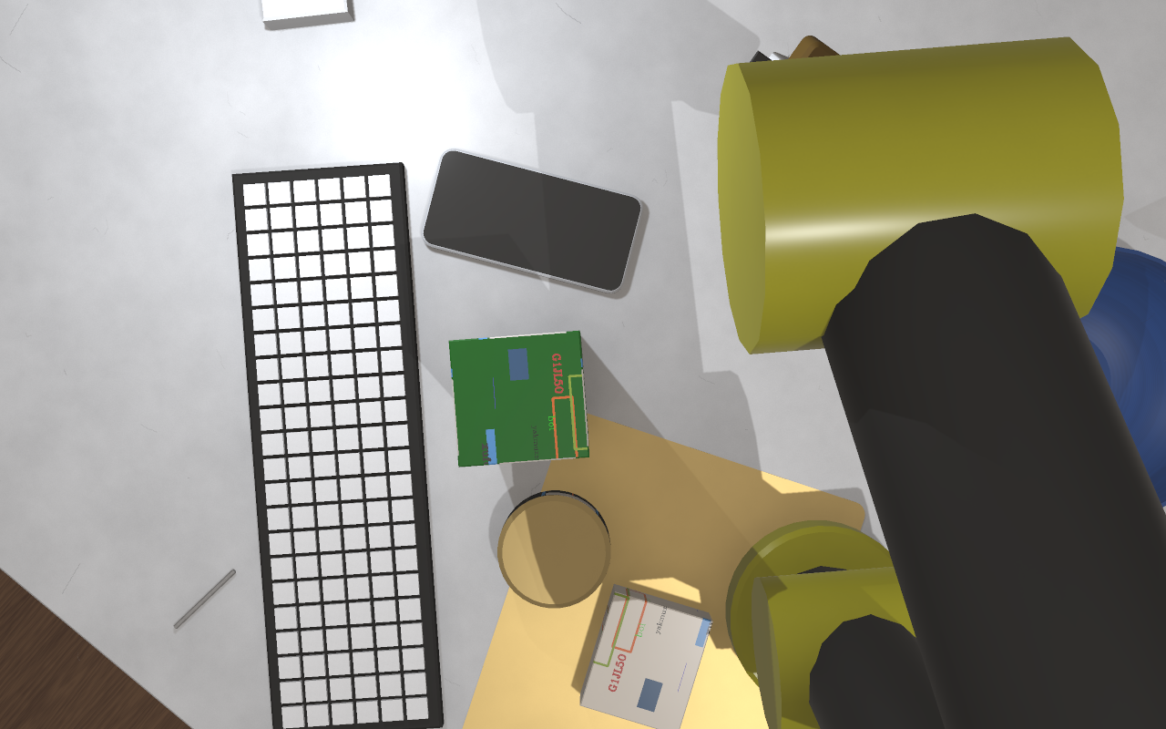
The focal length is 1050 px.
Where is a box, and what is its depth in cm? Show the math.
Pixel: (645, 659)
Edge pixels: (596, 644), (696, 675)
Size in pixels = √((696 - 596)² + (675 - 644)²) = 105 px
Actual size ≈ 7.9 cm
Distance from the camera = focal length · actual size / size in pixels = 1050 · 7.9 / 105 = 79.0 cm
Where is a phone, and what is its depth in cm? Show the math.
Pixel: (532, 220)
Edge pixels: (431, 194), (632, 247)
Size in pixels = √((632 - 431)² + (247 - 194)²) = 208 px
Actual size ≈ 15.9 cm
Distance from the camera = focal length · actual size / size in pixels = 1050 · 15.9 / 208 = 80.3 cm
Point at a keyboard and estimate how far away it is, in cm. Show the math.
Pixel: (338, 447)
Edge pixels: (253, 456), (423, 444)
Size in pixels = √((423 - 253)² + (456 - 444)²) = 170 px
Actual size ≈ 13.1 cm
Distance from the camera = focal length · actual size / size in pixels = 1050 · 13.1 / 170 = 80.9 cm
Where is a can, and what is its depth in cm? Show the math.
Pixel: (554, 549)
Edge pixels: (554, 490), (554, 608)
Size in pixels = 608 - 490 = 118 px
Actual size ≈ 8.7 cm
Distance from the camera = focal length · actual size / size in pixels = 1050 · 8.7 / 118 = 77.4 cm
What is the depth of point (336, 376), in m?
0.80
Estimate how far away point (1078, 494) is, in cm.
29.9
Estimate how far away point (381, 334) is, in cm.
79.6
